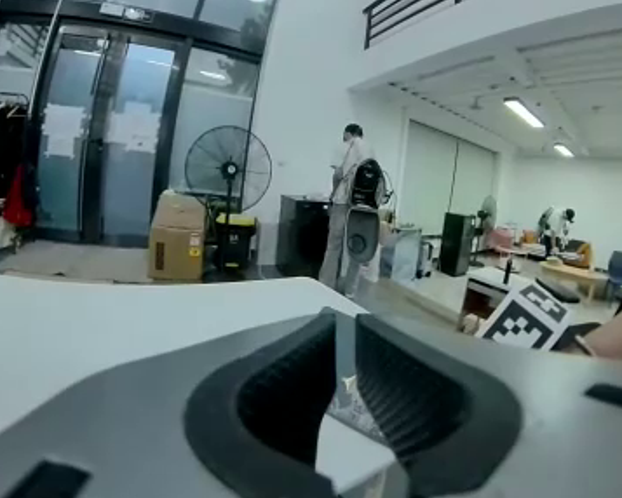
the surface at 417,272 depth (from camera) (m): 3.86
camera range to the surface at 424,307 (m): 2.72
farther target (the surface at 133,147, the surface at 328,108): surface at 328,108
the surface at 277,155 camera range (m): 3.01
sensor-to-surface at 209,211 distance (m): 2.94
